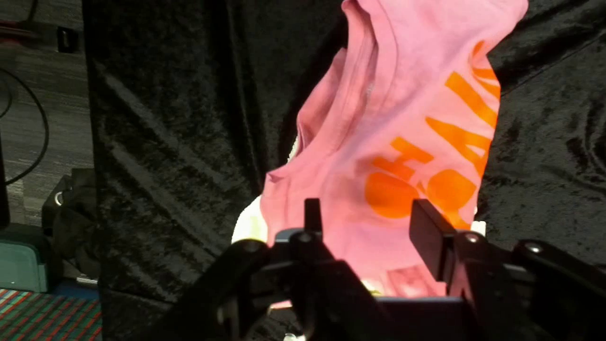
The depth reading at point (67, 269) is 53.1 inches.
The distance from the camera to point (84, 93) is 47.6 inches.
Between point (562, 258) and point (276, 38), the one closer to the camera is point (562, 258).
